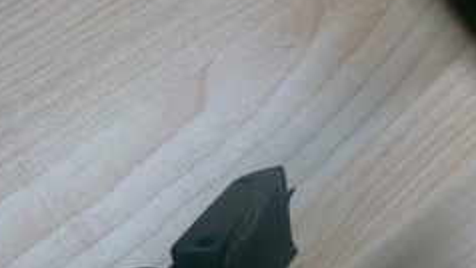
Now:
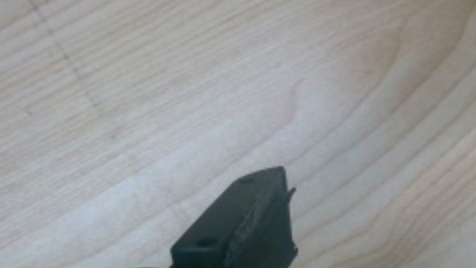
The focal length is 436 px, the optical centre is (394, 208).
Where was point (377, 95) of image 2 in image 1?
[298, 73]
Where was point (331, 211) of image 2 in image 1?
hidden
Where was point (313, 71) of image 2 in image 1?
[223, 50]
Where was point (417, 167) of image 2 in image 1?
[347, 153]
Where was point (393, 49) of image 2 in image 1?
[315, 17]
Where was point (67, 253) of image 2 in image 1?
out of view
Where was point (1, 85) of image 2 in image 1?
out of view
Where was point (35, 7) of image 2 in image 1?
out of view
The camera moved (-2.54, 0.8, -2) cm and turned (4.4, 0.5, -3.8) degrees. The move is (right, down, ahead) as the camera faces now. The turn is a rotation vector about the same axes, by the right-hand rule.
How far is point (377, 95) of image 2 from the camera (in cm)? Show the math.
In image 1: (298, 73)
Lens distortion: small
Without the rotation = (298, 73) rotated by (-4.4, -0.5, 3.8) degrees = (304, 103)
Parallax in x = 304 - 377 = -73 px
Pixels from centre = 304 - 394 = -90 px
Depth = (focal length × move right - pixels from centre × move ahead) / parallax = (436 × (-2.54) - (-90) × (-2)) / (-73) = (-1107.44 - 180) / (-73) = -1287.44 / (-73) = 17.6 cm
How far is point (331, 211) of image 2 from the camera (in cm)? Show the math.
In image 1: hidden, so can't triangulate
Depth by eye ≈ 16.5 cm
